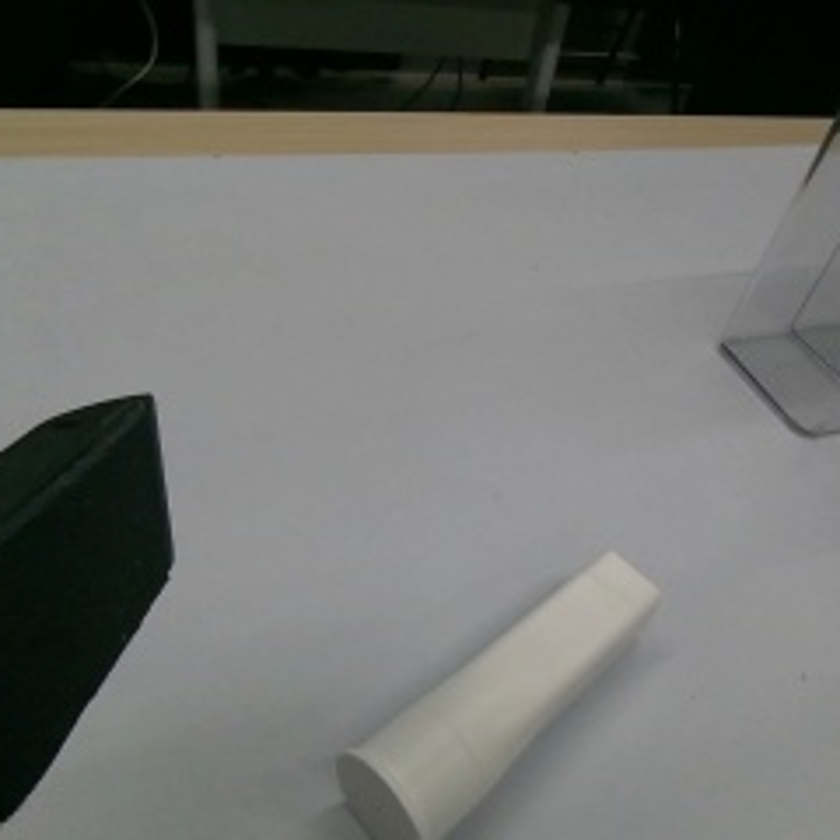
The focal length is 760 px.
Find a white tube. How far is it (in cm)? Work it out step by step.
Location: (505, 698)
Opposite edges: (471, 660), (533, 740)
Apparent size = √((533 - 471)² + (740 - 660)²) = 101 px
Actual size ≈ 2.2 cm
Depth = focal length × actual size / apparent size = 760 × 2.2 / 101 = 16.6 cm
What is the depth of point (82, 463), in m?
0.072
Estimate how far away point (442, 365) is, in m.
0.280
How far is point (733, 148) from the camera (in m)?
0.492
